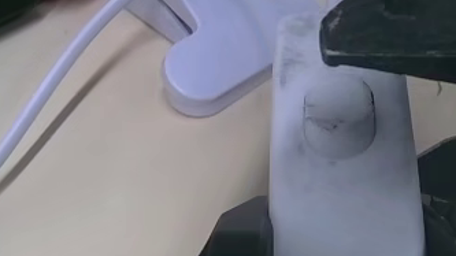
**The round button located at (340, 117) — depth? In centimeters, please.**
Roughly 8.6 centimeters

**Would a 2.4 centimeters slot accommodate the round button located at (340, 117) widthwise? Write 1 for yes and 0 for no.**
1

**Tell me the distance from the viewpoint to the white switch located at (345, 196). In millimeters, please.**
Roughly 82 millimeters

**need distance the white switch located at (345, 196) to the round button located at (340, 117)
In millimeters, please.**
Roughly 13 millimeters

